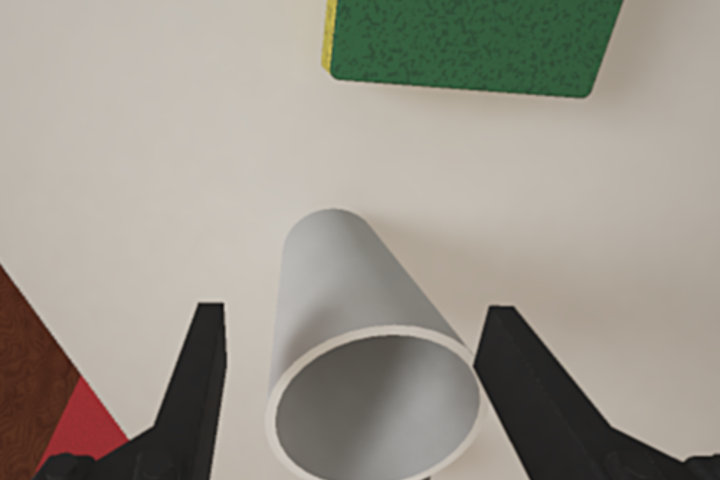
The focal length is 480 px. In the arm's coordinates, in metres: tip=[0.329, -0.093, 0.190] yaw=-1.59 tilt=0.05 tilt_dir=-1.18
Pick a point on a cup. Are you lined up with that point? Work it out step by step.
Cup: at (366, 384)
Spot straight below the gripper: (311, 191)
Gap right in the picture ≈ 0.018 m
Gap up in the picture ≈ -0.060 m
Picture right, in the arm's axes = (cos(yaw), sin(yaw)) = (cos(-1.59), sin(-1.59)) = (-0.019, -1.000)
Picture up, in the arm's axes = (-sin(yaw), cos(yaw)) = (1.000, -0.019)
Move = gap right * picture right + gap up * picture up = 0.018 * (-0.019, -1.000) + (-0.060) * (1.000, -0.019) = (-0.060, -0.017) m
Goal = tip + move = (0.329, -0.093) + (-0.060, -0.017) = (0.269, -0.110) m
Distance to move = sqrt((-0.060)^2 + (-0.017)^2) = 0.062 m
Lined up (within 0.02 m)? 0.062 >= 0.02, so no
